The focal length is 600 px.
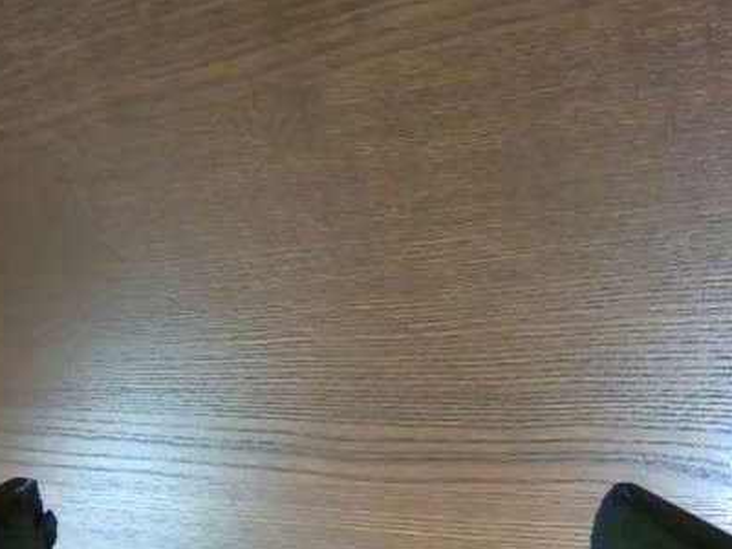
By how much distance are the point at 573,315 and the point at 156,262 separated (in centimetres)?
17.2

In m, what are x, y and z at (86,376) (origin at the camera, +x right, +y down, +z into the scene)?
(-0.141, 0.051, 0.288)

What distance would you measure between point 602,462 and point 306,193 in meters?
0.151

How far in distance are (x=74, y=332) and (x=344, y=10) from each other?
19.6 centimetres

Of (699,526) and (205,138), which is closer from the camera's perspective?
(699,526)

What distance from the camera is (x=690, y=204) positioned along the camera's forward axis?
0.638ft

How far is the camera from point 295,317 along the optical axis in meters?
0.245

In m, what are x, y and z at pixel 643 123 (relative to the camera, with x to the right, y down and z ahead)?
(0.085, -0.046, 0.191)

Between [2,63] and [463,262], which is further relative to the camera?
[2,63]

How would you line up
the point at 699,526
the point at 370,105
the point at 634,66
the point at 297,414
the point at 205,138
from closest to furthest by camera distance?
the point at 699,526 → the point at 634,66 → the point at 370,105 → the point at 205,138 → the point at 297,414

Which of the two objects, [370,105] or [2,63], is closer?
[370,105]

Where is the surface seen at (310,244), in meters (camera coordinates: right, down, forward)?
(-0.022, -0.012, 0.233)

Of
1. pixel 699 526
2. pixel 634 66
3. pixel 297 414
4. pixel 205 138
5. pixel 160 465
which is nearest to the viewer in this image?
pixel 699 526

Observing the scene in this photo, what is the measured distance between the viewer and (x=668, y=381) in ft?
0.697

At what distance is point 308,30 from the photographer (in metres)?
0.209

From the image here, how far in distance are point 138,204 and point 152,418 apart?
0.352 ft

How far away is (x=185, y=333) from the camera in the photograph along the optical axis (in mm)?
263

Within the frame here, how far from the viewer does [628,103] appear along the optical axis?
0.625ft

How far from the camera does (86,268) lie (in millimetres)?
267

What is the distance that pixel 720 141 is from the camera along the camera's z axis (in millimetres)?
187

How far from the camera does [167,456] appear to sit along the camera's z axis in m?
0.289

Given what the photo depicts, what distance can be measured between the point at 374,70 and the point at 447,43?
26 millimetres

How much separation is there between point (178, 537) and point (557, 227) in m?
0.247
